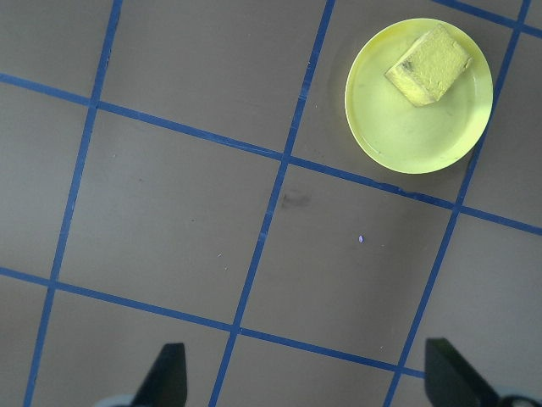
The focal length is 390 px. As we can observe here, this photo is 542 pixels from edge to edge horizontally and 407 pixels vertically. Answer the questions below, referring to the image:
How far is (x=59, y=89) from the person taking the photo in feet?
1.567

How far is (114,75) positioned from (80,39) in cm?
5.7

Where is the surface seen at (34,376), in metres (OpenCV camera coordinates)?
(-0.327, 0.237, 0.530)

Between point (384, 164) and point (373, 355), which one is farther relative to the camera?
point (373, 355)

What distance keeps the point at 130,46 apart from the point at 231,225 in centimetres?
25.2

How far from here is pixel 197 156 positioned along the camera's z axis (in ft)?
1.635

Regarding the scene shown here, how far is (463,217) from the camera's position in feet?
1.735

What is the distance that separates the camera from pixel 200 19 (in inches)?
18.67

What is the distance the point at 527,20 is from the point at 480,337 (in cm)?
42.9

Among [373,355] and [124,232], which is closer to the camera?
[124,232]

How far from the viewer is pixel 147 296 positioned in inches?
20.56

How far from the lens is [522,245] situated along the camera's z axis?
1.770 ft

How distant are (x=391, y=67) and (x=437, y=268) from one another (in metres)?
0.274

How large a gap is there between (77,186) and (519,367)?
66.4cm

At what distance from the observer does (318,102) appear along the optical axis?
49.6cm

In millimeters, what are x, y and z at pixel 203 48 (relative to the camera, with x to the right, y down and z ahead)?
(-87, -189, 479)

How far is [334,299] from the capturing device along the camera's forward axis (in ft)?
1.761

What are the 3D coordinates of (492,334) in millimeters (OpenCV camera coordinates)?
(311, 188, 557)

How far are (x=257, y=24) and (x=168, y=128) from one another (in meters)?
0.168

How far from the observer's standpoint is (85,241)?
0.507 metres
